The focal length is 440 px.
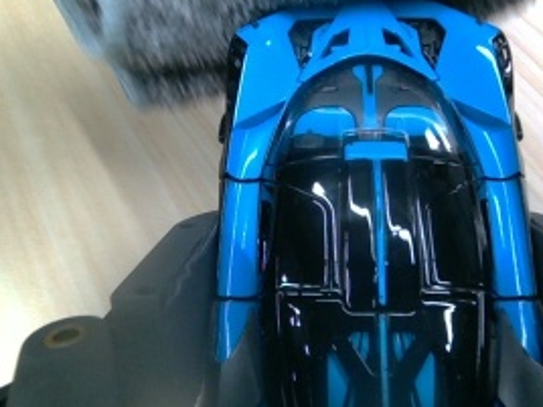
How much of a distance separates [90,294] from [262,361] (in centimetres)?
11.6

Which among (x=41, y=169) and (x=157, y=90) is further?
(x=41, y=169)

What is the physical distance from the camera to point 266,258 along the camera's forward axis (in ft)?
0.257

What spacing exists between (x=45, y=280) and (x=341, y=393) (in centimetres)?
14.2

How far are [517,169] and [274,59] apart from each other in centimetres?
5.3

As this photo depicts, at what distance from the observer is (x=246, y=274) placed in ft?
0.254

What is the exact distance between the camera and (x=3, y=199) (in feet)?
0.630

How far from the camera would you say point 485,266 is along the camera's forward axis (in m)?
0.072

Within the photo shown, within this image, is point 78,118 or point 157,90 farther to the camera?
point 78,118

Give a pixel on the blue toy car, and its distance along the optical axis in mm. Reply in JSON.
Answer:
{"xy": [371, 175], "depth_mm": 77}

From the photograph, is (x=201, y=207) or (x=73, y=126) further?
(x=73, y=126)

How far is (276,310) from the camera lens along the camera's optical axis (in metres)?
0.074

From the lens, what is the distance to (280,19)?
0.099m

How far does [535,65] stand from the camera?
186mm

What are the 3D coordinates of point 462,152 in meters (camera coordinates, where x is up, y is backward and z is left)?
(0.009, -0.078, -0.036)

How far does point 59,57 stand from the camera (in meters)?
0.223

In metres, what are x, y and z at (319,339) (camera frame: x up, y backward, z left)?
(-0.022, -0.071, -0.008)

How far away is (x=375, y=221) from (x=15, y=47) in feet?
0.730
